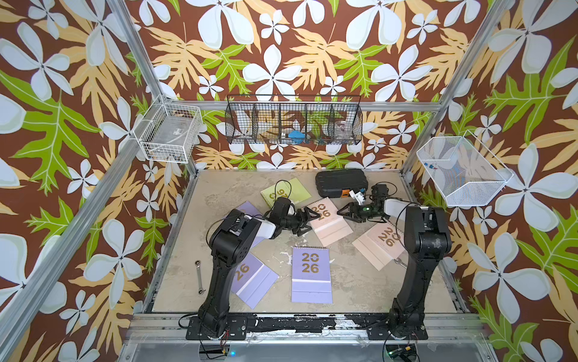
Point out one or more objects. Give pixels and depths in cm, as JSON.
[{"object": "small silver wrench", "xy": [197, 262], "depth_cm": 90.2}]
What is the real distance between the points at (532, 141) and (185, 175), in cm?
137.0
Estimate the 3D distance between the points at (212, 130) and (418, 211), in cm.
93.0
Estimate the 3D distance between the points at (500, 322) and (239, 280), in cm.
87.0
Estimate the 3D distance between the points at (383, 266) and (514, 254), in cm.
39.4
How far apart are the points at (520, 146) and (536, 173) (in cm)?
8.8
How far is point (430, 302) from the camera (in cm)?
81.8
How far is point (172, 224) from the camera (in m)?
1.07
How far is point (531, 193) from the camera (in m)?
0.60
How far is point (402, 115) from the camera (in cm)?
101.1
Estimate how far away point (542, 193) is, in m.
0.57
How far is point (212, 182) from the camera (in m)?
1.19
